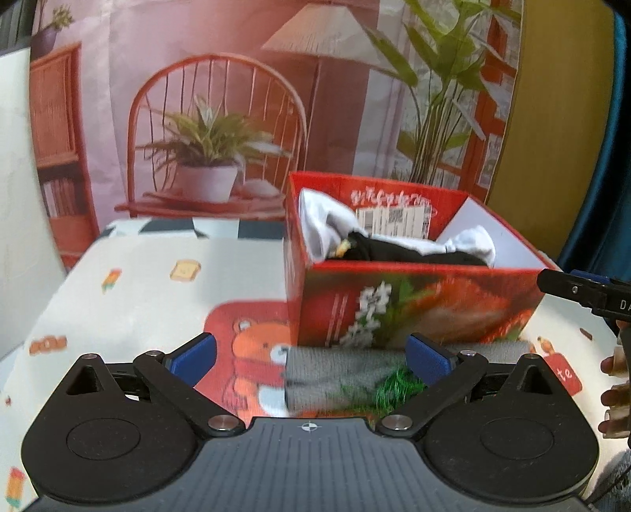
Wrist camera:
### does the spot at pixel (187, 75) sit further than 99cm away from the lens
no

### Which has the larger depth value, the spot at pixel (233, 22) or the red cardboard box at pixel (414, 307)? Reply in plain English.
When the spot at pixel (233, 22) and the red cardboard box at pixel (414, 307) are compared by camera distance, the farther is the spot at pixel (233, 22).

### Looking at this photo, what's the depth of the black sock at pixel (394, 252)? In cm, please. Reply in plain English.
The camera is separated from the black sock at pixel (394, 252) by 26.4cm.

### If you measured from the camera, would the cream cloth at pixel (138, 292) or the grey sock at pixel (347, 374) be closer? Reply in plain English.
Out of the cream cloth at pixel (138, 292) and the grey sock at pixel (347, 374), closest to the camera is the grey sock.

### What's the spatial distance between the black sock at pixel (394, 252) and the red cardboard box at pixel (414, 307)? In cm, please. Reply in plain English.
The 3D distance between the black sock at pixel (394, 252) and the red cardboard box at pixel (414, 307) comes to 5.4cm.

